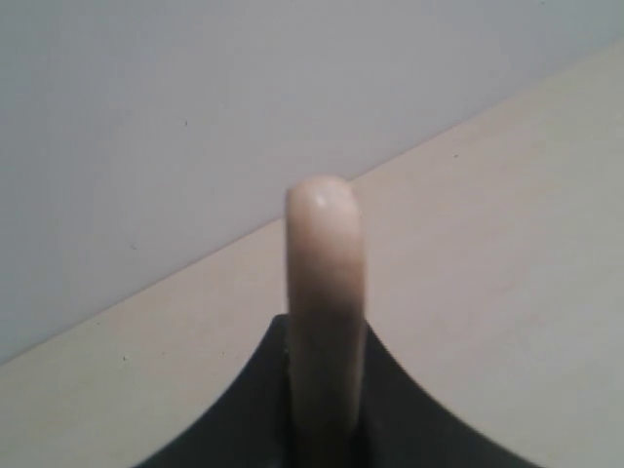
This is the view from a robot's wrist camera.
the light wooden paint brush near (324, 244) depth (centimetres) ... 7
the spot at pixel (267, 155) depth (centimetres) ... 44
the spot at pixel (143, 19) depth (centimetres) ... 35
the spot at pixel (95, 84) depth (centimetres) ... 35
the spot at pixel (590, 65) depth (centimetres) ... 53
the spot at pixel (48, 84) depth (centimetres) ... 34
